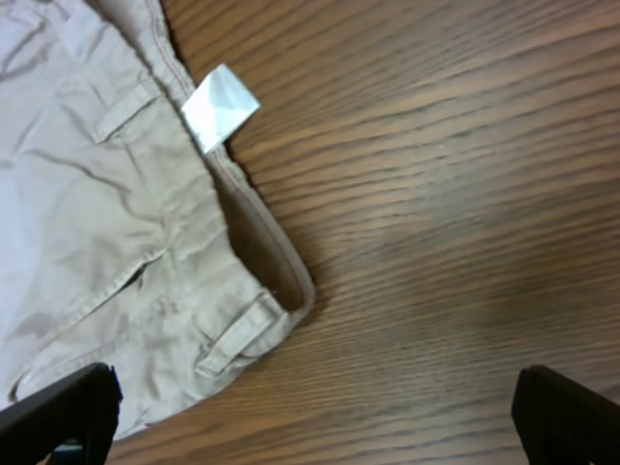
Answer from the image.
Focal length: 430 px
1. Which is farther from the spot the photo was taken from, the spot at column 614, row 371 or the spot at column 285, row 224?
Farther: the spot at column 285, row 224
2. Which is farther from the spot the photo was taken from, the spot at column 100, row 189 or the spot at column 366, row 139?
Farther: the spot at column 100, row 189
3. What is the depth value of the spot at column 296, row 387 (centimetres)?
Roughly 25.7 centimetres.
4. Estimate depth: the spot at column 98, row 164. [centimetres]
That's 27.3 centimetres.
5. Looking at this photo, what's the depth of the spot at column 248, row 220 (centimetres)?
Approximately 25.5 centimetres.
